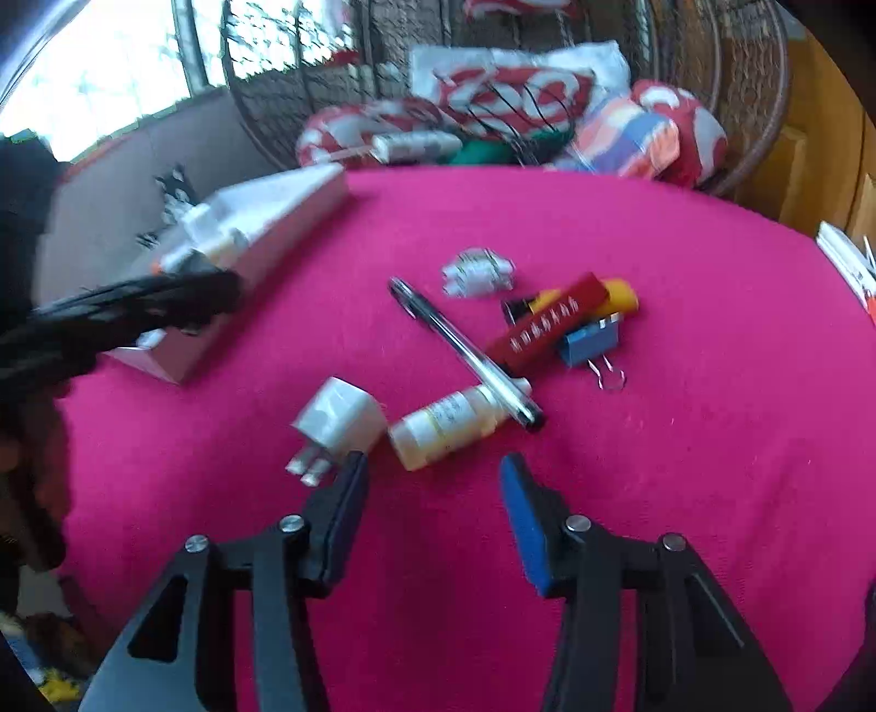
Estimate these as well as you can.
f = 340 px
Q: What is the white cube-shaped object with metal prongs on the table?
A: A plug-in charger
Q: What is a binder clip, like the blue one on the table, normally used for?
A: It is used to hold sheets of paper together.
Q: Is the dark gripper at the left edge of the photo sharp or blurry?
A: It looks blurry.
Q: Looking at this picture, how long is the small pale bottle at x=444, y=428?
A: 4.3 cm.
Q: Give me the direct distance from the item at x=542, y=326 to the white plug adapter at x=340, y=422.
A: 9.8 cm.
